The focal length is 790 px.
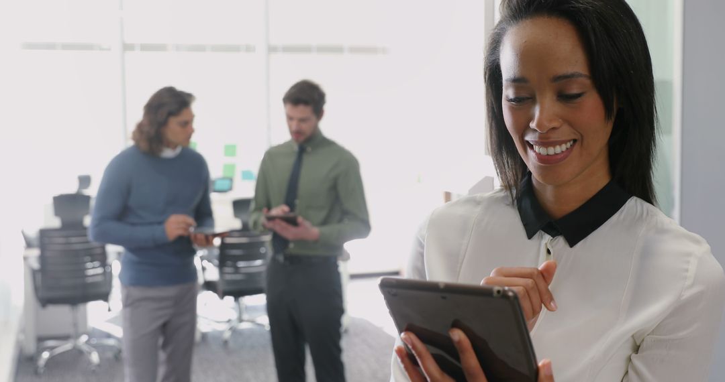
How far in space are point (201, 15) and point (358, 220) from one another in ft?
18.0

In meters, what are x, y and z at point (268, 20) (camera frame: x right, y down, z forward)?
(-1.04, -1.88, 8.68)

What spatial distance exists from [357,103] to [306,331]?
5.59 metres

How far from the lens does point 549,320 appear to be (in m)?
1.25

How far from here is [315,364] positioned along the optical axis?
3609 mm

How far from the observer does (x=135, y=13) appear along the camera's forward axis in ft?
27.1

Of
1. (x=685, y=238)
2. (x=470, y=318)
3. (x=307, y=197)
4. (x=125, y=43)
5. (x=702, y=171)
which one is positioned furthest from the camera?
(x=125, y=43)

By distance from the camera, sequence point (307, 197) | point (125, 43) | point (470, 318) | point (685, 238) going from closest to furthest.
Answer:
1. point (470, 318)
2. point (685, 238)
3. point (307, 197)
4. point (125, 43)

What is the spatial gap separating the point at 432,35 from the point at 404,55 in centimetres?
40

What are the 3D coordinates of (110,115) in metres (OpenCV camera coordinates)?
(-2.63, -0.79, 8.23)

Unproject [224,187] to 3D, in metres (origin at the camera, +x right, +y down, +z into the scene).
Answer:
(-1.40, -0.03, 8.02)

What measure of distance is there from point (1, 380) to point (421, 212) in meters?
5.18

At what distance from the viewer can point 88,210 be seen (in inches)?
241

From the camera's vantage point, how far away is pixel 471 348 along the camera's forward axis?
3.42 ft

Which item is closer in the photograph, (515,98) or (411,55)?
(515,98)

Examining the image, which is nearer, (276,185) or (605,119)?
(605,119)

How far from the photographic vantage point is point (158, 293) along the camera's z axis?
3.47 meters

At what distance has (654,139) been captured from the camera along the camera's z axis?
1.30 metres

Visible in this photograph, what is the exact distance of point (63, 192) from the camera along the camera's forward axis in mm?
7691

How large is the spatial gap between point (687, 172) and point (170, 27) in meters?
6.76

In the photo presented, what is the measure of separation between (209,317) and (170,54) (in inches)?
123

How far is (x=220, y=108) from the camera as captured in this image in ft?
28.1

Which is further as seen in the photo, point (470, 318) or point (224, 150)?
point (224, 150)
